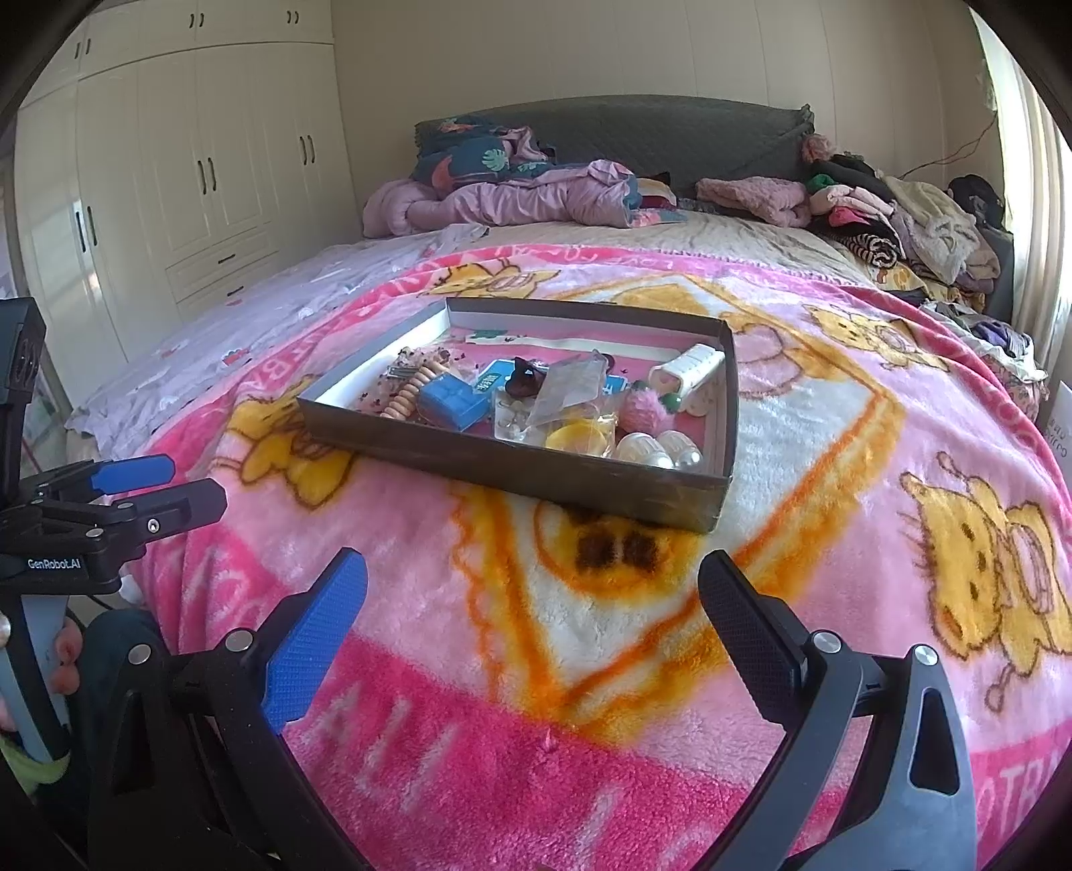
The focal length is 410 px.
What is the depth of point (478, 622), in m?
0.182
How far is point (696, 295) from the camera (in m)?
0.510
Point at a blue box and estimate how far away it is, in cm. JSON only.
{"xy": [448, 403], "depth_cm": 27.3}
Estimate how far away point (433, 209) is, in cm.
136.8
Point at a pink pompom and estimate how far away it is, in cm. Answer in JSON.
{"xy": [642, 413], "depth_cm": 24.5}
